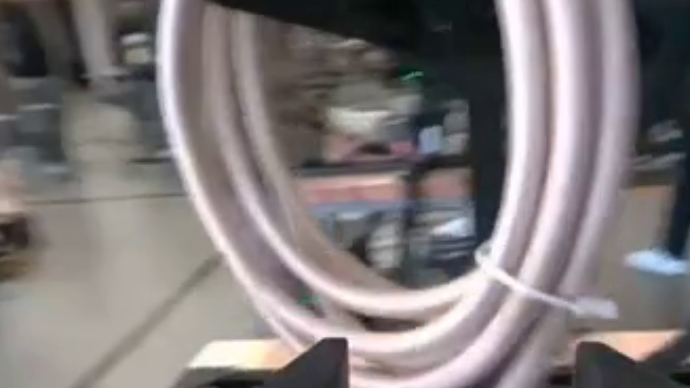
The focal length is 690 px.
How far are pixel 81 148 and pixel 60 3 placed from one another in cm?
107.3

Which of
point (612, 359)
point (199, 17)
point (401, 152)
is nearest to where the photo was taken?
point (612, 359)

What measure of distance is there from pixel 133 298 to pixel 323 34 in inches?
144.91

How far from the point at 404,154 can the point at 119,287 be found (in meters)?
2.45

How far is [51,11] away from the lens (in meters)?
5.30

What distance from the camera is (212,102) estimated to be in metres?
0.20

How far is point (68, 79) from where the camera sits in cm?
542.0

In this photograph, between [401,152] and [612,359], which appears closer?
[612,359]

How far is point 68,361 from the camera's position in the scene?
303.7 cm

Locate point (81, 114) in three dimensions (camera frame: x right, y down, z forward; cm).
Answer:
(-203.3, -59.6, 558.4)

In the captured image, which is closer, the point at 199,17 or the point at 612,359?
the point at 612,359

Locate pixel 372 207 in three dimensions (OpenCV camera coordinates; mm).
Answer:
(76, 40, 1826)

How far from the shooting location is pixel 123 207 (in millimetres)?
5333

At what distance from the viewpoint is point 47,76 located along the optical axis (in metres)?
5.36

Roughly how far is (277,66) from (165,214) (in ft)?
16.51

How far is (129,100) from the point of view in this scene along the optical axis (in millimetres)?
5471

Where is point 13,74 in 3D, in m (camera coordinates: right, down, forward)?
(-2.327, -0.824, 5.139)

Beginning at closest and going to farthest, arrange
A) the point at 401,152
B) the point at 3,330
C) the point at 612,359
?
the point at 612,359 < the point at 401,152 < the point at 3,330

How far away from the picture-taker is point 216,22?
0.20 metres

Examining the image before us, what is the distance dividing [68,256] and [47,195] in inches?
48.21

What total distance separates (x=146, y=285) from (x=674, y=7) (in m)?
3.86

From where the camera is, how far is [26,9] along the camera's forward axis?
17.251 ft
